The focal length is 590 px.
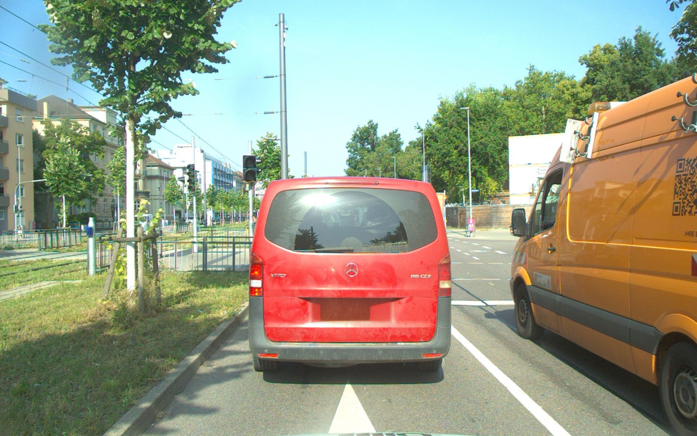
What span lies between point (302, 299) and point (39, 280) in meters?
11.4

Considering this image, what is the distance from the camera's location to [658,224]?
178 inches

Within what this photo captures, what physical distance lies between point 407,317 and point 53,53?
6.21 meters

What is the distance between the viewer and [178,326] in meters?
7.58

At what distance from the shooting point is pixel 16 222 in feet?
218

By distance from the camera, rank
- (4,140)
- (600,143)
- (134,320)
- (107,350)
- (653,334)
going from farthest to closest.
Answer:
(4,140)
(134,320)
(107,350)
(600,143)
(653,334)

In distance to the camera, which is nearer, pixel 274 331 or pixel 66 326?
pixel 274 331

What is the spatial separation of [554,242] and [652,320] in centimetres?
209

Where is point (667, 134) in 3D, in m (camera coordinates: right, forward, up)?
(2.48, 4.54, 0.62)

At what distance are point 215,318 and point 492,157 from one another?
6727 cm

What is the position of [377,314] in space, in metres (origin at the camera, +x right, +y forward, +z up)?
(0.25, 5.10, -0.80)

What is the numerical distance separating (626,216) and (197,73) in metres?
6.02

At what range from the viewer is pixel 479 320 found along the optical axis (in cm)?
880

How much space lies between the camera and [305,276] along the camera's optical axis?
4954 millimetres

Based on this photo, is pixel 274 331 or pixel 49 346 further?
pixel 49 346

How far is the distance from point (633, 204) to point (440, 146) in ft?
228

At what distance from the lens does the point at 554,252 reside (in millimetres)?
6651

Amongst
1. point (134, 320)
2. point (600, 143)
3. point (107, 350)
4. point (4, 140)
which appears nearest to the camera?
point (600, 143)

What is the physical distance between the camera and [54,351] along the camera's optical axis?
630cm

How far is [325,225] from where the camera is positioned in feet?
16.3

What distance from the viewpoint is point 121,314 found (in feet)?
25.1

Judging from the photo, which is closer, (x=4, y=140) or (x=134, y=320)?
(x=134, y=320)

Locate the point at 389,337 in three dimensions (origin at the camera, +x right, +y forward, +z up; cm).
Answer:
(34, 492, -95)
